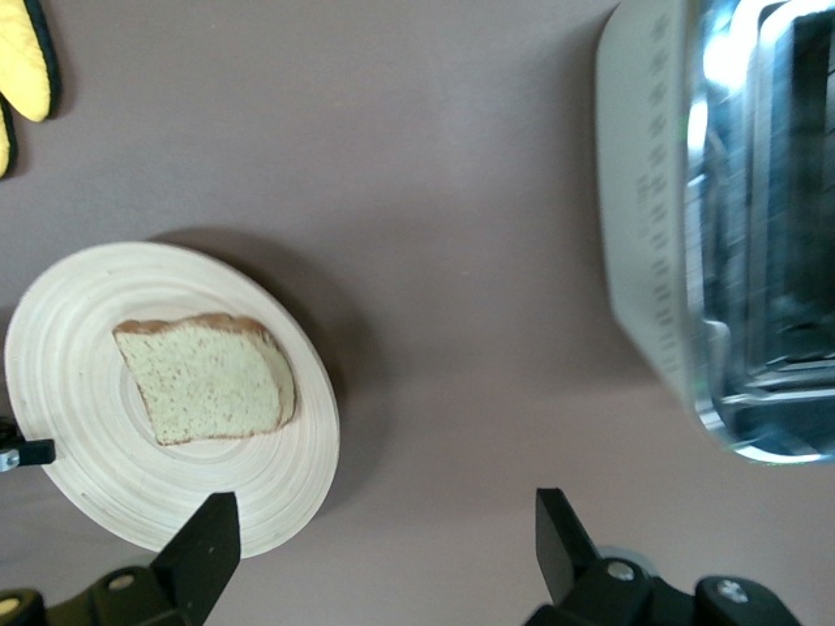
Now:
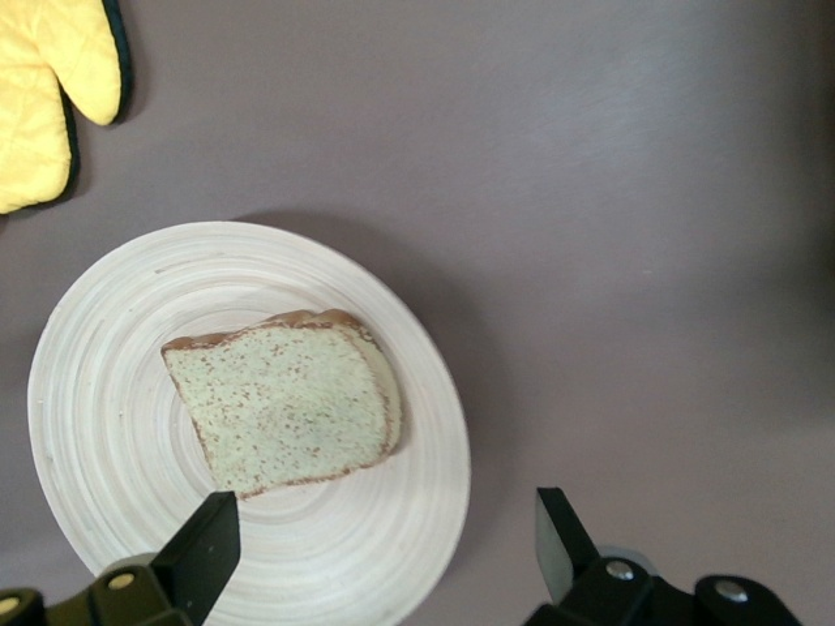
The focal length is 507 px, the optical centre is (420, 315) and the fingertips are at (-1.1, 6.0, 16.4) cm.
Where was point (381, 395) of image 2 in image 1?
[276, 385]
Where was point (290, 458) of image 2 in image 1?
[211, 419]
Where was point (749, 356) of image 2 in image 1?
[538, 340]
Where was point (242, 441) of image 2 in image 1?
[175, 403]
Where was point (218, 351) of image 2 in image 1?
[157, 337]
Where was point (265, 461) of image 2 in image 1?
[192, 419]
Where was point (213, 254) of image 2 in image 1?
[153, 265]
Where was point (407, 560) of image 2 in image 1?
[294, 499]
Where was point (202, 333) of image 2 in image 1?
[146, 319]
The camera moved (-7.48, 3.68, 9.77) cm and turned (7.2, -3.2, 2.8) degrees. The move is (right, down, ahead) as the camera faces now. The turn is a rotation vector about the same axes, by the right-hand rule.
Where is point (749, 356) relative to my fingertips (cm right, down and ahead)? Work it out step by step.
Match in image 1: (538, 340)
Lens distortion: small
Without the rotation = (538, 340) rotated by (-7.2, 3.2, -2.8) degrees = (573, 399)
Shift in x = 573 - 749 = -176 px
Pixels from centre = 573 - 420 = 153 px
Depth = (focal length × move right - pixels from centre × move ahead) / shift = (507 × (-7.48) - 153 × 9.77) / (-176) = (-3792.36 - 1494.81) / (-176) = -5287.17 / (-176) = 30.0 cm
Right of the camera ≈ 19.7 cm
Down from the camera ≈ 2.5 cm
From the fingertips = (right, down, depth) - fingertips = (19.7, 2.5, 30.0) - (-1.1, 6.0, 16.4) = (20.8, -3.5, 13.6) cm
Would the fingertips close on that exact spot? no
